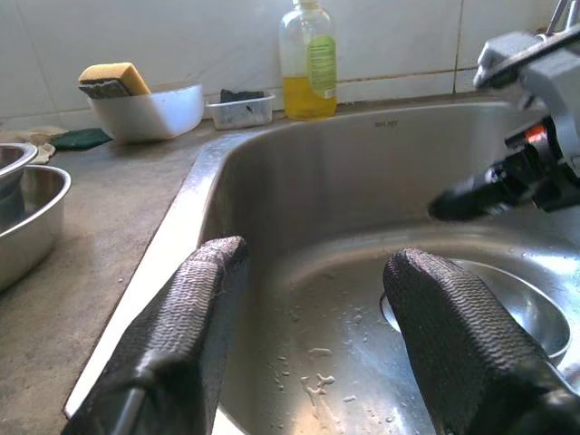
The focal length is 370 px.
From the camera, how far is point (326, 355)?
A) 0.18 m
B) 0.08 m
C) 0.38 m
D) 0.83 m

C

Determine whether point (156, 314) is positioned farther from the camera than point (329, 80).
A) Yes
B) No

B

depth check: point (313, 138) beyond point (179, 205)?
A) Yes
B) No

A

